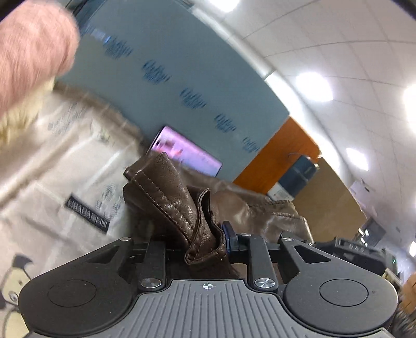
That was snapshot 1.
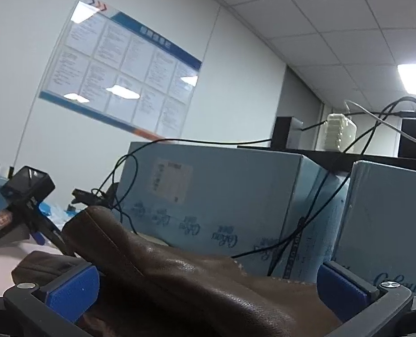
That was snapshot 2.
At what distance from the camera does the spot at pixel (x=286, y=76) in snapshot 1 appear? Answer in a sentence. I'd estimate 341 cm.
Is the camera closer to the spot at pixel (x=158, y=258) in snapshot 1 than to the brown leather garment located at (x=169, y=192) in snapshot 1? Yes.
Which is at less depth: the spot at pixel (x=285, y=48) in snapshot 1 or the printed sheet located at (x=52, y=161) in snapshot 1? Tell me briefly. Going with the printed sheet located at (x=52, y=161) in snapshot 1.
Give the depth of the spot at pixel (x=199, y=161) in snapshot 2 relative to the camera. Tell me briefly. About 59 cm.
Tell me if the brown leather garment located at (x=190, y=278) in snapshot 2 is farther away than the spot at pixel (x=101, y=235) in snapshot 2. No.
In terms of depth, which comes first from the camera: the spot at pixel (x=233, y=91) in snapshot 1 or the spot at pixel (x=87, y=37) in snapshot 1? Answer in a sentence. The spot at pixel (x=87, y=37) in snapshot 1 is the nearer one.
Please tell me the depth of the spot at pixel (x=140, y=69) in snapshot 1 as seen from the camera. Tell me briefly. About 28 cm.
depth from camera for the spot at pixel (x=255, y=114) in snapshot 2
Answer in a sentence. I'd say 324 cm.
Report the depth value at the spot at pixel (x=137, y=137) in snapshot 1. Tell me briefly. 33 cm, roughly.
